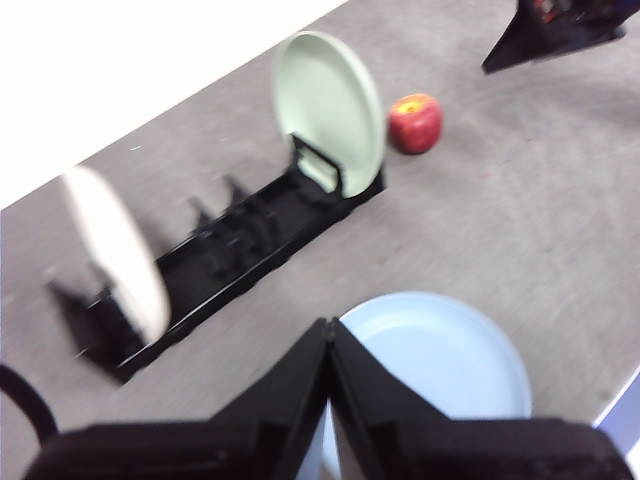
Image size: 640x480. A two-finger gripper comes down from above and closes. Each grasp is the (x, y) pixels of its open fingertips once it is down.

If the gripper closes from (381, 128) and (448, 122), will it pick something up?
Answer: Yes

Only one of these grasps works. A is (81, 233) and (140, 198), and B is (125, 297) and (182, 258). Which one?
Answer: A

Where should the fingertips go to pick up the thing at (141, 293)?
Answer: [[52, 257], [122, 190]]

